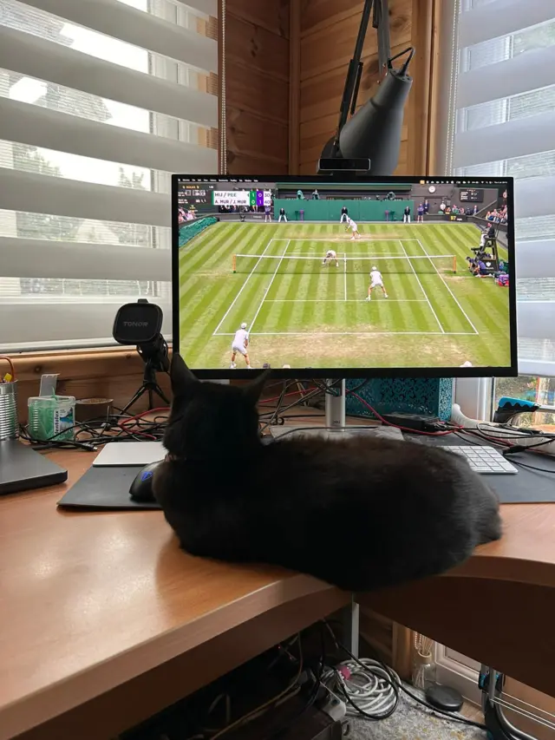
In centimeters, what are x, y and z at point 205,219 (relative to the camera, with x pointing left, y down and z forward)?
(15, -31, 109)

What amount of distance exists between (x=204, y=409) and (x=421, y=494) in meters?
0.27

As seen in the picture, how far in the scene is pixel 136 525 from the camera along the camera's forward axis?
685 millimetres

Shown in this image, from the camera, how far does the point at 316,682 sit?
4.20 feet

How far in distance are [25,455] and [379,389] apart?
87 cm

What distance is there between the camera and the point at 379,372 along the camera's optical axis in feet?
3.45

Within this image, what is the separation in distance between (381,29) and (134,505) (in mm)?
1125

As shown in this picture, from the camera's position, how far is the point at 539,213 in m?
1.38

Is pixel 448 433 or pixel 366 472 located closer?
pixel 366 472

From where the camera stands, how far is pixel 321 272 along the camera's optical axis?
1083 mm

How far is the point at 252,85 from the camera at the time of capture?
1834 millimetres

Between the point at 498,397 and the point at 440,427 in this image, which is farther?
the point at 498,397

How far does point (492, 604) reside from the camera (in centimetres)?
101

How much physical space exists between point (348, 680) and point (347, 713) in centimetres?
11

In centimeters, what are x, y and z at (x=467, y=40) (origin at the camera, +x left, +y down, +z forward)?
(-55, -96, 151)

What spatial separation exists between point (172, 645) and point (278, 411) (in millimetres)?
901

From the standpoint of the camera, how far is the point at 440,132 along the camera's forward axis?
1.57 m

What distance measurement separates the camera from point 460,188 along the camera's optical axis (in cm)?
110

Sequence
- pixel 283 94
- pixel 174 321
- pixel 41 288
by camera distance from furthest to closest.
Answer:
pixel 283 94 > pixel 41 288 > pixel 174 321

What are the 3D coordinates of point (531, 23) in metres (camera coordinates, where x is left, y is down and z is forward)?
(-0.67, -0.91, 1.38)

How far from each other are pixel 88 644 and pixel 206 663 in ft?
2.43

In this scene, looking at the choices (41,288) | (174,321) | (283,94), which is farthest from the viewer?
(283,94)

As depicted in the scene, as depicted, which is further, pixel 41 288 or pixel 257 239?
pixel 41 288
